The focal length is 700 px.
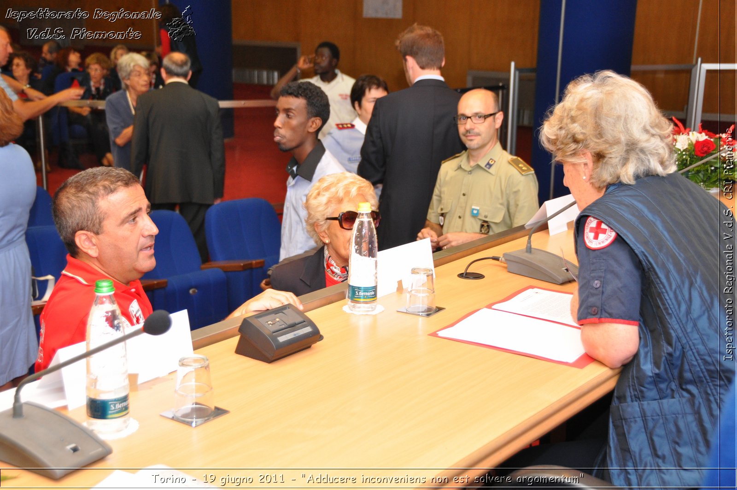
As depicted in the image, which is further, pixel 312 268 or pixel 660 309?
pixel 312 268

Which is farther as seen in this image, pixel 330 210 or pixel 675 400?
pixel 330 210

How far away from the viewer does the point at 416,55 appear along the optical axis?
432cm

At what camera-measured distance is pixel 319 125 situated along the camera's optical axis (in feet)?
12.6

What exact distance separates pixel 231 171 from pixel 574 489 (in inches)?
242

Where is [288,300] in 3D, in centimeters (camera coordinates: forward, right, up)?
(219, -25, -17)

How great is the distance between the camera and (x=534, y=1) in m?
9.25

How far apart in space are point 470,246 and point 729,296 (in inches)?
52.3

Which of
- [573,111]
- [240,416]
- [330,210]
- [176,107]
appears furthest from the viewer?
[176,107]

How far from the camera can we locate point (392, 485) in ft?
4.29

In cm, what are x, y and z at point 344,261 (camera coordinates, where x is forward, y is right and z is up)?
(270, -9, -6)

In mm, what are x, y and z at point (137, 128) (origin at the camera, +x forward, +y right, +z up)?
(4938, -1627, 822)

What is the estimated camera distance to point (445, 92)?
14.2ft

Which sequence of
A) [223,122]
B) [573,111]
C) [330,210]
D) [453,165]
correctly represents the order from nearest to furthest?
[573,111], [330,210], [453,165], [223,122]

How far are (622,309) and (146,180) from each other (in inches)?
165

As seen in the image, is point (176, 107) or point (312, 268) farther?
point (176, 107)

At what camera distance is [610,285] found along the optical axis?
1.75 m

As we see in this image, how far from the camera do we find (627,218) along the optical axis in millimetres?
1769

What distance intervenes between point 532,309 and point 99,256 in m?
1.38

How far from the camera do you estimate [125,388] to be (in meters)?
1.50

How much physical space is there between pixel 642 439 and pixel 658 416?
0.07m

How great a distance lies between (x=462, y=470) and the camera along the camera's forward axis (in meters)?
1.39

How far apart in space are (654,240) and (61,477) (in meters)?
1.44
